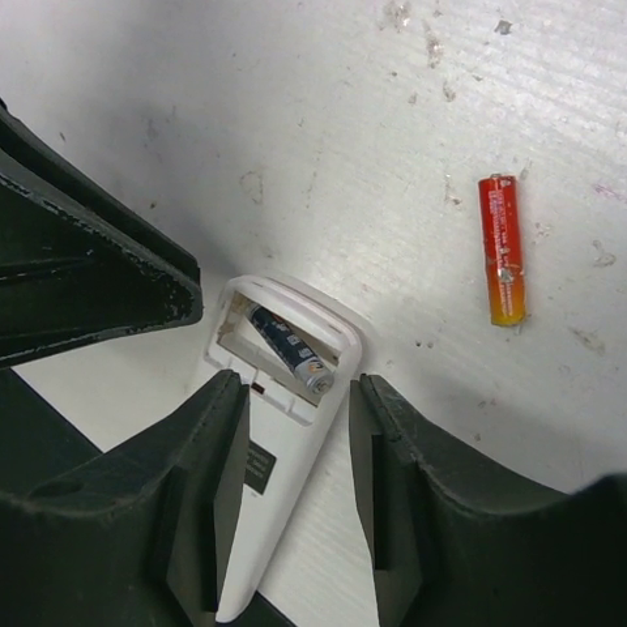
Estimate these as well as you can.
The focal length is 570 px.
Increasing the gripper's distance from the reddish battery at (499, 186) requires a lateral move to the left.
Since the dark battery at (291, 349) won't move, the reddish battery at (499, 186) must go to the left in the image to meet it.
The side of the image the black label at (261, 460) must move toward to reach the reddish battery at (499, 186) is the right.
